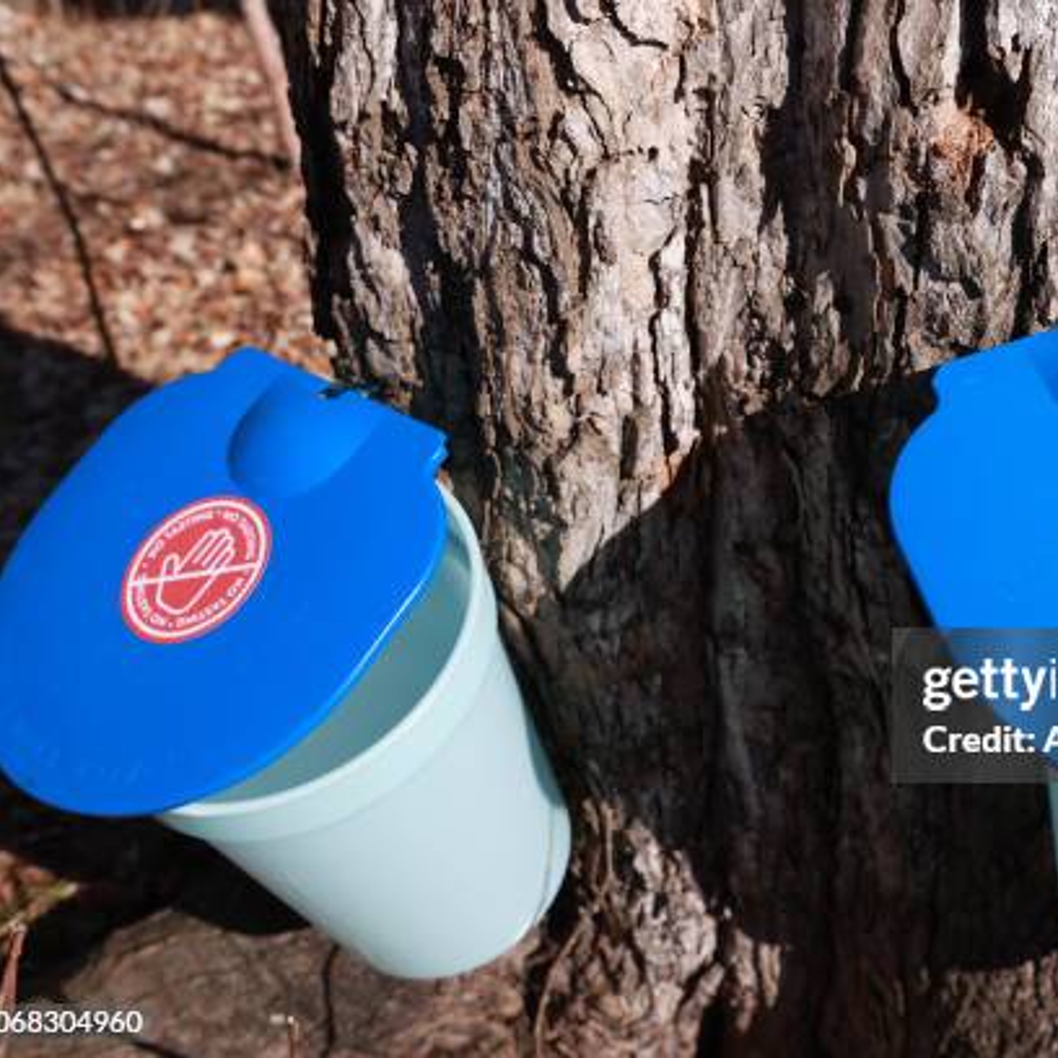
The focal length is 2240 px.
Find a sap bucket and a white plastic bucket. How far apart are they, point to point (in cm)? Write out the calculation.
Sap bucket: pixel (283, 662), depth ~ 108.6 cm
White plastic bucket: pixel (411, 797), depth ~ 115.0 cm
Offset in the image plane ~ 9.0 cm
Depth offset = 115.0 - 108.6 = 6.4 cm
Total distance = sqrt(offset in the image plane**2 + depth offset**2) = sqrt(9.0**2 + 6.4**2) = 11.0 cm
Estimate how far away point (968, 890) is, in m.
1.342
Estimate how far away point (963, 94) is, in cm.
107.8
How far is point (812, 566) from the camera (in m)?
1.247
